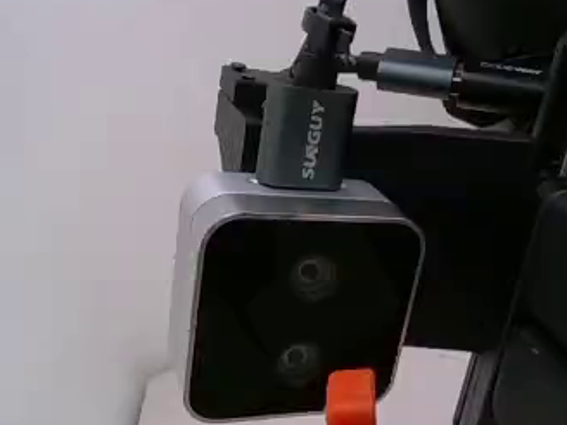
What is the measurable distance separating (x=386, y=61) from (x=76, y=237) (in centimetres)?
83.2

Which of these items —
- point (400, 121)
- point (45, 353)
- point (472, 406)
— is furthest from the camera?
point (400, 121)

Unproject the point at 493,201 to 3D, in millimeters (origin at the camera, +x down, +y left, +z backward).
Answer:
(-2, -45, -139)

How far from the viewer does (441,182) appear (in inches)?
5.46

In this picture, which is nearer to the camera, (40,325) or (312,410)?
(312,410)

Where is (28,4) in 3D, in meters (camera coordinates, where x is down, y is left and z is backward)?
(-0.244, 0.296, -0.841)

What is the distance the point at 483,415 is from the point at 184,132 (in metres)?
0.797

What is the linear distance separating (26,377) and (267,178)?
0.719 meters

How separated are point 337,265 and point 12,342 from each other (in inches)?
28.75

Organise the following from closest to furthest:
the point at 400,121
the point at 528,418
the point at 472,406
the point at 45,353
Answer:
the point at 528,418
the point at 472,406
the point at 45,353
the point at 400,121

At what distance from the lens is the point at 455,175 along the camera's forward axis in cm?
13.8

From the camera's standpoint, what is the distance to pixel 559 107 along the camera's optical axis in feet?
0.418

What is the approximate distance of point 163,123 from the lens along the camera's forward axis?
0.894 metres

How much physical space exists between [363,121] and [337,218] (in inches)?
31.21

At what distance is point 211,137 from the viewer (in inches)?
35.50

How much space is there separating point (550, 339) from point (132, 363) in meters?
0.958

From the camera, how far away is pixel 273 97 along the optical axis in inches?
4.79

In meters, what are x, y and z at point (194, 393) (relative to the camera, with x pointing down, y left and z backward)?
(0.032, 0.016, -0.123)

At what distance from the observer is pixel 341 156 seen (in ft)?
0.414

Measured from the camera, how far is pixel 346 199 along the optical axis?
0.416 ft

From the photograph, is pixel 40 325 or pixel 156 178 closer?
pixel 40 325

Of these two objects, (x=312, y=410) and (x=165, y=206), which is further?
(x=165, y=206)

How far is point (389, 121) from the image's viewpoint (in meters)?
0.898
